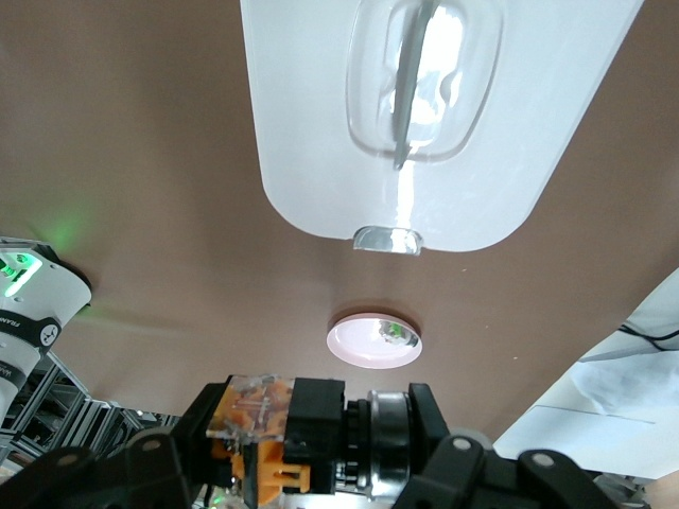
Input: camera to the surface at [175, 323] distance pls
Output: 0.834 m
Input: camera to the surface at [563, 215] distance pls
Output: 0.530 m
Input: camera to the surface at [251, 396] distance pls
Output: 0.137 m
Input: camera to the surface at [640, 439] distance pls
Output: 1.027 m
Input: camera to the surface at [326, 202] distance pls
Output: 0.358 m
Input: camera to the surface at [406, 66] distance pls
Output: 0.268 m
